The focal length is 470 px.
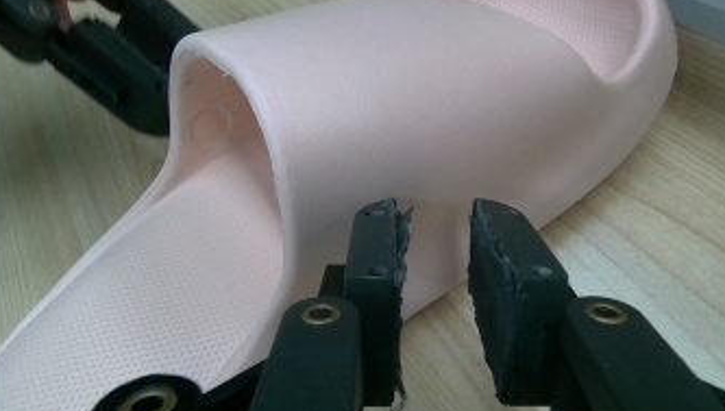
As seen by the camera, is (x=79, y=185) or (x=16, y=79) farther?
(x=16, y=79)

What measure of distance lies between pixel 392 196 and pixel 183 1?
0.259 meters

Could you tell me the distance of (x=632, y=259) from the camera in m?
0.133

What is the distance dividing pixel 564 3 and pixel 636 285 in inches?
3.44

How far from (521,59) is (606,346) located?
2.32 inches

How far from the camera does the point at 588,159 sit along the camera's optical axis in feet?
0.422

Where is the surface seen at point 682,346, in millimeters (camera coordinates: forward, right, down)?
(118, 85, 37)

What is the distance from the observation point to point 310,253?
0.293 ft

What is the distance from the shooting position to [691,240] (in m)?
0.130

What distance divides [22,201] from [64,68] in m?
0.120

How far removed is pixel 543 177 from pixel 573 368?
6.5 cm

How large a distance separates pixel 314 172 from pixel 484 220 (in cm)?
3.3

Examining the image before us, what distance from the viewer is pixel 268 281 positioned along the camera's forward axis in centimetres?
14.0

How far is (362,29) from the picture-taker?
0.096 meters

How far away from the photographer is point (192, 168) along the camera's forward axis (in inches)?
6.76

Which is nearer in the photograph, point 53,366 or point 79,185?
point 53,366

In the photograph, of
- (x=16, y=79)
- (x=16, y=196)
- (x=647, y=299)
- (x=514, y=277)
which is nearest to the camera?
(x=514, y=277)

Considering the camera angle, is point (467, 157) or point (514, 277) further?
point (467, 157)

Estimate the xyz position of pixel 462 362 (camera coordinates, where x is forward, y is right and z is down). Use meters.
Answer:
(0.136, 0.029, 0.046)

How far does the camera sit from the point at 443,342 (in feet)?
0.462

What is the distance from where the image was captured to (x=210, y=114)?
0.513 feet

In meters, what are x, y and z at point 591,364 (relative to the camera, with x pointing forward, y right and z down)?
(0.058, 0.029, 0.020)

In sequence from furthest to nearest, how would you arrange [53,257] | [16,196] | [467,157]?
1. [16,196]
2. [53,257]
3. [467,157]
